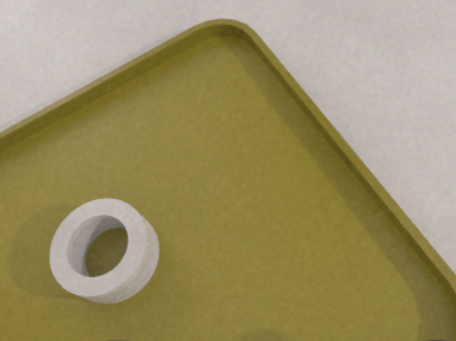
the tray seen at (x=236, y=286) camera depth = 212 mm.
lens-to-pixel (x=85, y=312) distance = 221 mm.
true distance pixel (x=80, y=258) to the tray seen at (x=236, y=286) = 84 mm.
viewer distance to pixel (x=80, y=258) = 229 mm.
depth at pixel (x=192, y=155) = 252 mm.
viewer distance to pixel (x=171, y=214) = 237 mm.
pixel (x=289, y=151) camera distance = 241 mm.
